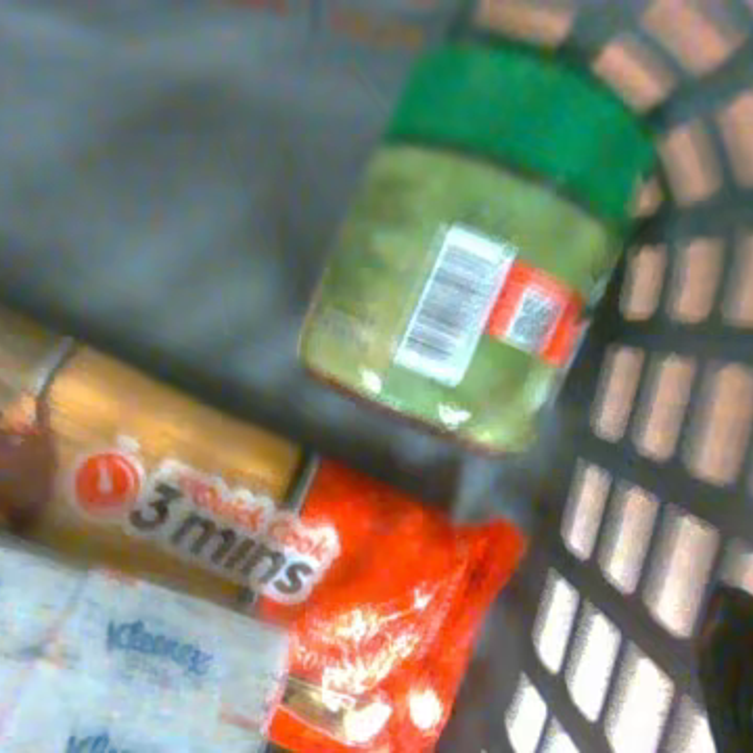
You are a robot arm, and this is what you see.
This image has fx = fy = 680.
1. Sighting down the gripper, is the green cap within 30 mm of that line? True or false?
false
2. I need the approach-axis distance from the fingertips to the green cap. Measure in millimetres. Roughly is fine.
95
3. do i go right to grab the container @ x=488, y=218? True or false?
true
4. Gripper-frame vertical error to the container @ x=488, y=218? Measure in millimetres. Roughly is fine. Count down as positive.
-40
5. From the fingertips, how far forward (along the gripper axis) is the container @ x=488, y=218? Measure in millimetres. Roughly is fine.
82
